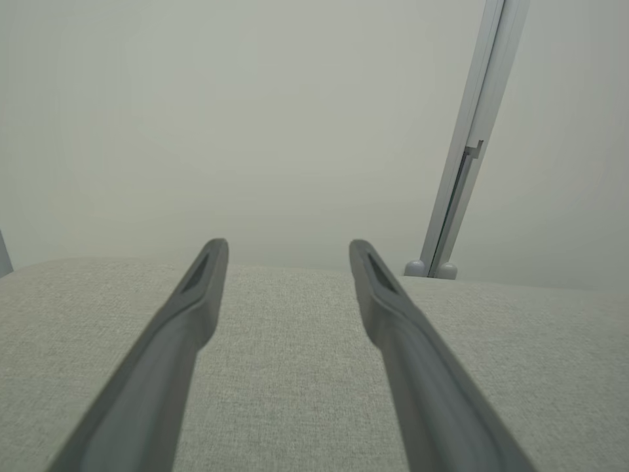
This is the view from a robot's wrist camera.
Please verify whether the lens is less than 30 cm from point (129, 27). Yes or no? no
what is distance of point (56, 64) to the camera 55.4 cm
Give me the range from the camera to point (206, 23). 52.8 cm
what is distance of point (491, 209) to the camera 67.3 cm
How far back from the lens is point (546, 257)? 71.9 cm
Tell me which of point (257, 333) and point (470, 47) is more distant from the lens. point (470, 47)
